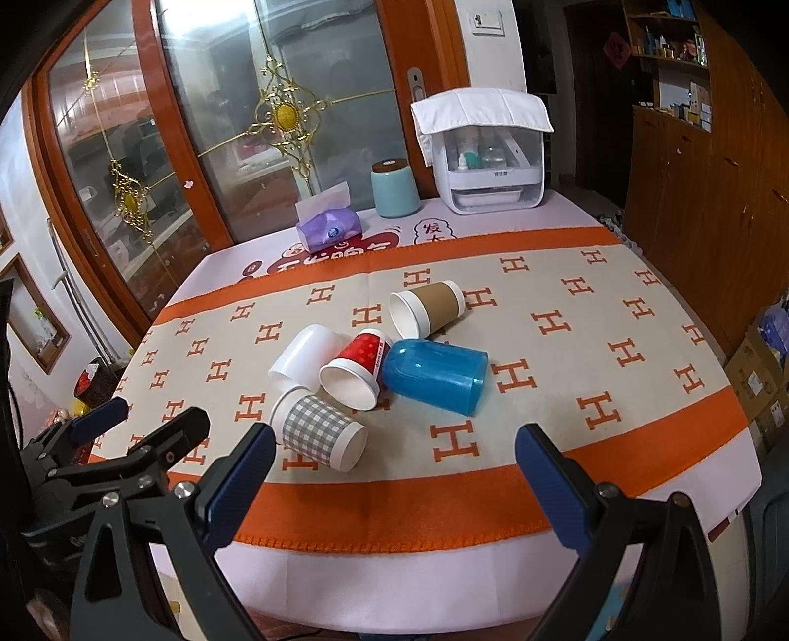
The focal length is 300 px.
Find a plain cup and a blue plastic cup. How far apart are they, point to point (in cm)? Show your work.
Plain cup: pixel (423, 310), depth ≈ 36.9 cm
Blue plastic cup: pixel (439, 374), depth ≈ 30.2 cm
Gap across the image ≈ 7.2 cm
Depth gap = 36.9 - 30.2 = 6.7 cm
Total distance = √(gap across the image² + depth gap²) = √(7.2² + 6.7²) = 9.8 cm
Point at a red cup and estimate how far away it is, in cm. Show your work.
Pixel: (351, 377)
Edges: (343, 404), (367, 328)
Span in the image = √((367 - 343)² + (404 - 328)²) = 80 px
True span ≈ 9.5 cm
Distance from the camera = focal length · true span / span in the image = 300 · 9.5 / 80 = 35.6 cm
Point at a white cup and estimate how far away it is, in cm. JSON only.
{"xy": [316, 343], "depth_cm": 37.1}
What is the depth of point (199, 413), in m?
0.130
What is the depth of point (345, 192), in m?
0.624
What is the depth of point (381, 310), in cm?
47.1
